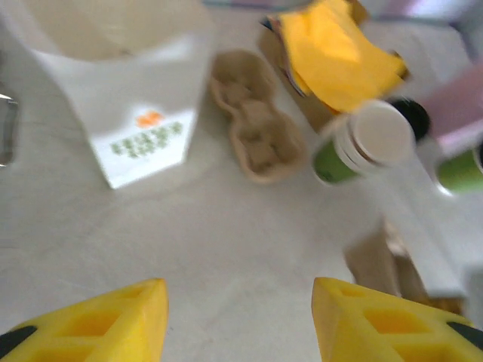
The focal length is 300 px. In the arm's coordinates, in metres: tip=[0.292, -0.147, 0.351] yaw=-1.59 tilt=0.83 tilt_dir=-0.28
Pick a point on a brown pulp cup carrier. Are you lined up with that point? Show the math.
Brown pulp cup carrier: pixel (267, 139)
Spot straight below the gripper: (172, 288)
Offset right in the image ≈ 0.135 m
Offset up in the image ≈ 0.223 m
Image right, in the arm's axes = (cos(yaw), sin(yaw)) = (cos(-1.59), sin(-1.59)) = (-0.019, -1.000)
Image up, in the arm's axes = (-sin(yaw), cos(yaw)) = (1.000, -0.019)
Move = offset right × image right + offset up × image up = 0.135 × (-0.019, -1.000) + 0.223 × (1.000, -0.019) = (0.220, -0.139) m
Goal = tip + move = (0.292, -0.147) + (0.220, -0.139) = (0.512, -0.286) m
Length of the move = √(0.220² + (-0.139)²) = 0.260 m
Lined up (within 0.02 m)? 0.260 ≥ 0.02, so no
